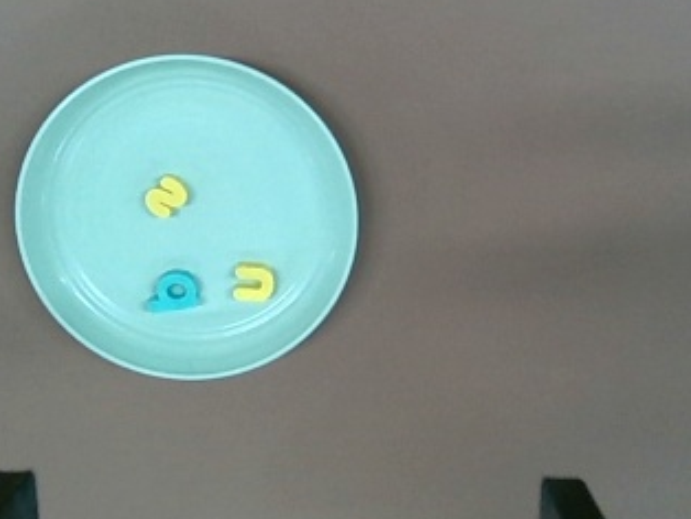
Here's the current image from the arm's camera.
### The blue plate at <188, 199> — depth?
0.517 metres

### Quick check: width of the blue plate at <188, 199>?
0.198 metres

